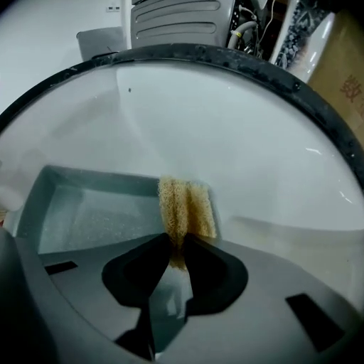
> Give the depth of the spot at pixel 102,150 relative to the camera. Give it in cm.
11.8 cm
> Need depth of the pan at 84,212 from the camera. Give it in cm.
8.9 cm
> what's the real distance the spot at pixel 269,214 to the pan at 84,212
Give it in cm.
20.4 cm
> Compute the norm of the vector from the spot at pixel 81,195 to the spot at pixel 228,197. Give it in cm.
17.4 cm
